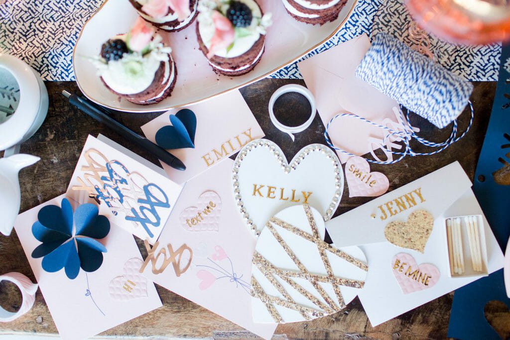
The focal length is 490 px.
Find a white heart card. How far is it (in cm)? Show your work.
Location: (302, 270)
Edges: (286, 321), (319, 212)
Apparent size = √((319 - 286)² + (321 - 212)²) = 114 px
Real size ≈ 11.8 cm
Distance = focal length · real size / apparent size = 490 · 11.8 / 114 = 50.7 cm
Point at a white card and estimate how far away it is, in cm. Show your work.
Location: (399, 206)
Edges: (331, 237), (466, 175)
Apparent size = √((466 - 331)² + (237 - 175)²) = 149 px
Real size ≈ 15.2 cm
Distance = focal length · real size / apparent size = 490 · 15.2 / 149 = 50.0 cm
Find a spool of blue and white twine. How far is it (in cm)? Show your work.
Location: (410, 94)
Edges: (366, 51), (457, 140)
Apparent size = √((457 - 366)² + (140 - 51)²) = 127 px
Real size ≈ 12.0 cm
Distance = focal length · real size / apparent size = 490 · 12.0 / 127 = 46.3 cm
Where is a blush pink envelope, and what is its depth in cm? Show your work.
Location: (346, 96)
Edges: (330, 48), (367, 152)
Apparent size = √((367 - 330)² + (152 - 48)²) = 110 px
Real size ≈ 11.4 cm
Distance = focal length · real size / apparent size = 490 · 11.4 / 110 = 50.8 cm
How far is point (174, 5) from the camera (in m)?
0.46
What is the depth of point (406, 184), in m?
0.51
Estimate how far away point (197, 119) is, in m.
0.52
